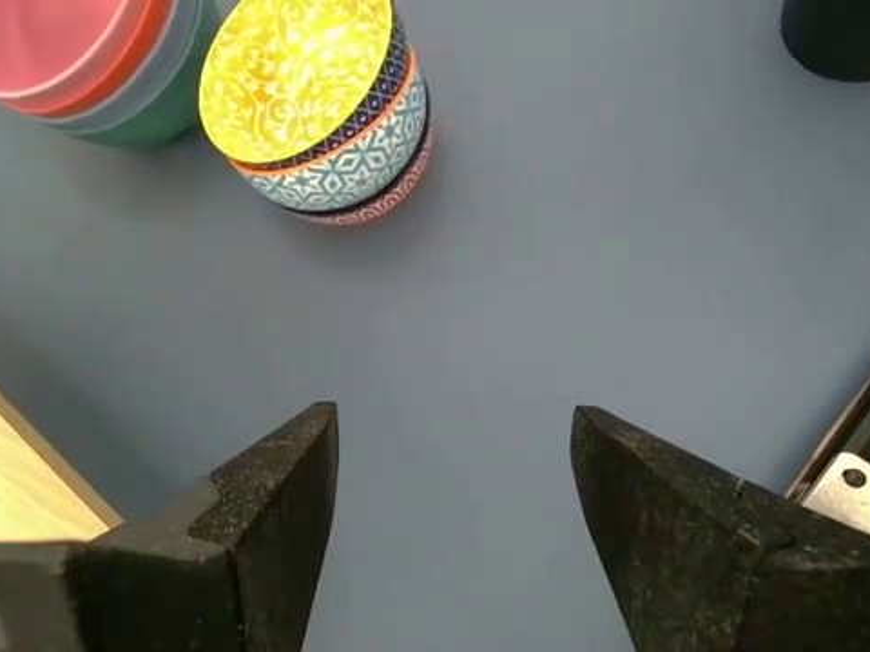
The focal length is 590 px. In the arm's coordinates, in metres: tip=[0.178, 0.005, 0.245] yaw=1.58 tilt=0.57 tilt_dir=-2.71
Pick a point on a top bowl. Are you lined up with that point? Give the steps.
Top bowl: at (298, 51)
Going straight down, the gripper lands at: (531, 424)
Offset right in the picture: about -0.104 m
Offset up in the picture: about 0.187 m
Picture right, in the arm's axes = (cos(yaw), sin(yaw)) = (cos(1.58), sin(1.58)) = (-0.009, 1.000)
Picture up, in the arm's axes = (-sin(yaw), cos(yaw)) = (-1.000, -0.009)
Move = offset right * picture right + offset up * picture up = -0.104 * (-0.009, 1.000) + 0.187 * (-1.000, -0.009) = (-0.186, -0.106) m
Goal = tip + move = (0.178, 0.005) + (-0.186, -0.106) = (-0.008, -0.101) m
Length of the move = sqrt((-0.186)^2 + (-0.106)^2) = 0.214 m
Lined up (within 0.02 m)? 0.214 >= 0.02, so no
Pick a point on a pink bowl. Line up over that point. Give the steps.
Pink bowl: at (24, 47)
Going straight down, the gripper lands at: (531, 424)
Offset right in the picture: about -0.307 m
Offset up in the picture: about 0.238 m
Picture right, in the arm's axes = (cos(yaw), sin(yaw)) = (cos(1.58), sin(1.58)) = (-0.009, 1.000)
Picture up, in the arm's axes = (-sin(yaw), cos(yaw)) = (-1.000, -0.009)
Move = offset right * picture right + offset up * picture up = -0.307 * (-0.009, 1.000) + 0.238 * (-1.000, -0.009) = (-0.235, -0.309) m
Goal = tip + move = (0.178, 0.005) + (-0.235, -0.309) = (-0.057, -0.304) m
Length of the move = sqrt((-0.235)^2 + (-0.309)^2) = 0.388 m
Lined up before moving (within 0.02 m)? 0.388 >= 0.02, so no
